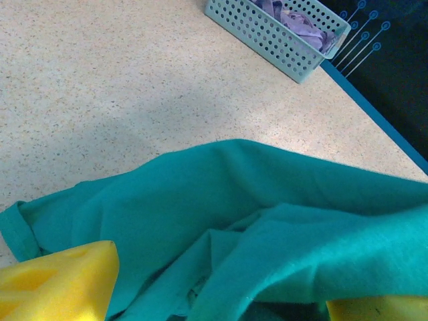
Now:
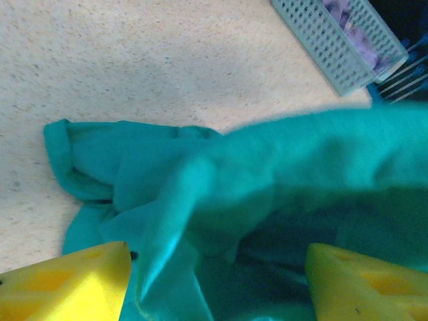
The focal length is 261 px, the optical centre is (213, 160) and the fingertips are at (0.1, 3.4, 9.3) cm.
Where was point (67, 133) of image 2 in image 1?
[23, 216]
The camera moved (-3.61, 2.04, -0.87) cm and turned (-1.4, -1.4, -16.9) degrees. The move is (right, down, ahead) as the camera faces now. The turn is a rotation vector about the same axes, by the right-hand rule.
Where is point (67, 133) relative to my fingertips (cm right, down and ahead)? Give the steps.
In image 1: (23, 216)
Lens distortion: small
Without the rotation = (23, 216) rotated by (1.4, 1.4, 16.9) degrees = (26, 153)
Parallax in x = 26 − 67 = -41 px
Pixels from centre = 26 − 213 = -187 px
Depth = (focal length × move right − pixels from centre × move ahead) / parallax = (261 × (-3.61) − (-187) × (-0.87)) / (-41) = (-942.21 − 162.69) / (-41) = -1104.9 / (-41) = 26.9 cm
Right of the camera ≈ -15.3 cm
Down from the camera ≈ -2.8 cm
Offset = (right, down, depth) − fingertips = (-15.3, -2.8, 26.9) − (0.1, 3.4, 9.3) = (-15.4, -6.2, 17.6) cm
Would closing now pinch that exact spot? no
